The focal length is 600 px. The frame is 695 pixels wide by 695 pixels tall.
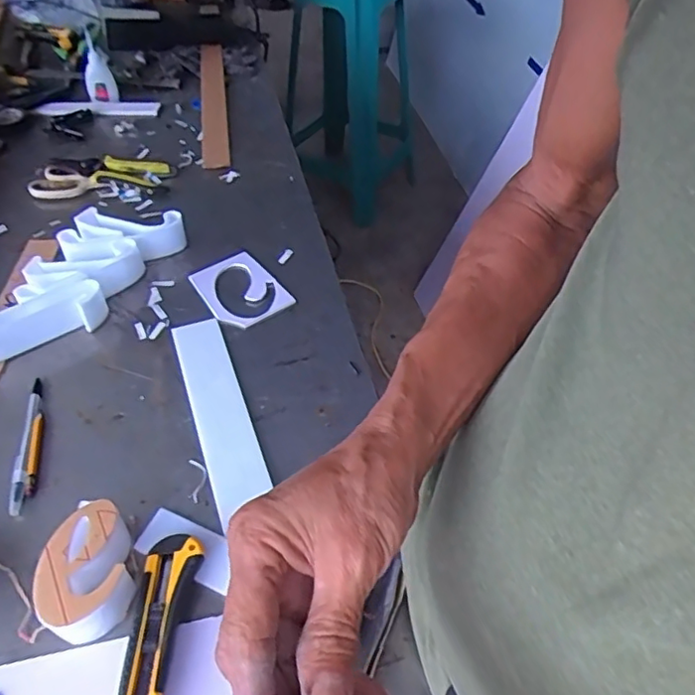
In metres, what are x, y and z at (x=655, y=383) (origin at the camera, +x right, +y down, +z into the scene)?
(0.120, 0.014, 0.235)

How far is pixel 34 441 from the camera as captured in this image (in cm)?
55.5

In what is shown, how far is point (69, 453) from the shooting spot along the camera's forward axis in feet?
1.81

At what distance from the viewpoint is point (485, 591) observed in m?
0.28

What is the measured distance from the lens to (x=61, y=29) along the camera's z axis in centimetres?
109.1

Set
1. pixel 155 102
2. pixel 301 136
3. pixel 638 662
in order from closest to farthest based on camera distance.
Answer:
pixel 638 662 → pixel 155 102 → pixel 301 136

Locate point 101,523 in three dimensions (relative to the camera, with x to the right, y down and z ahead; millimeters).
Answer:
(-188, 135, 462)

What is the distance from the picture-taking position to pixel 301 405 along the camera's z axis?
23.35 inches

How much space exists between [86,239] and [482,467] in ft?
1.86

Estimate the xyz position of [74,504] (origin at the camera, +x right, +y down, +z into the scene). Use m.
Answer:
(-0.233, 0.135, 0.517)

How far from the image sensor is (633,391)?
250 mm

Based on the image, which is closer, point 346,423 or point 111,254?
point 346,423

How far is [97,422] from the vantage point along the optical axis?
577 mm

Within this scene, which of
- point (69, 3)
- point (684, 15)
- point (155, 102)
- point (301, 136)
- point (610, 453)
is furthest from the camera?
point (301, 136)

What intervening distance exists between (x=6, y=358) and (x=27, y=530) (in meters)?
0.20

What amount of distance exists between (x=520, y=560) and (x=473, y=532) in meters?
0.03

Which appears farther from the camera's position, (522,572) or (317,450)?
(317,450)

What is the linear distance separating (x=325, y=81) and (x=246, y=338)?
1.76 meters

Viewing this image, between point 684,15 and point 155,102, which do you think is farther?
point 155,102

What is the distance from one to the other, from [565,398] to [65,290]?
1.767 feet

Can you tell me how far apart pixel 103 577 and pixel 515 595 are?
1.070ft

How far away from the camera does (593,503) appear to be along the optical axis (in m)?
0.26

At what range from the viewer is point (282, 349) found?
65.0cm
